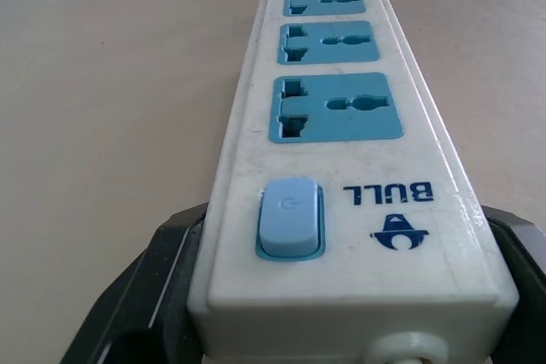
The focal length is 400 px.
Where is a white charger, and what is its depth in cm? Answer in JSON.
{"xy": [351, 265], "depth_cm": 7.0}
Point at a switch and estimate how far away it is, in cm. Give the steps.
Location: (288, 227)
Edge pixels: (260, 217), (318, 217)
Apparent size = 318 − 260 = 58 px
Actual size ≈ 1.0 cm
Depth = focal length × actual size ÷ apparent size = 400 × 1.0 ÷ 58 = 6.9 cm
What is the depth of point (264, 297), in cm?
6.6
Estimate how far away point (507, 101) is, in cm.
15.5
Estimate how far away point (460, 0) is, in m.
0.229
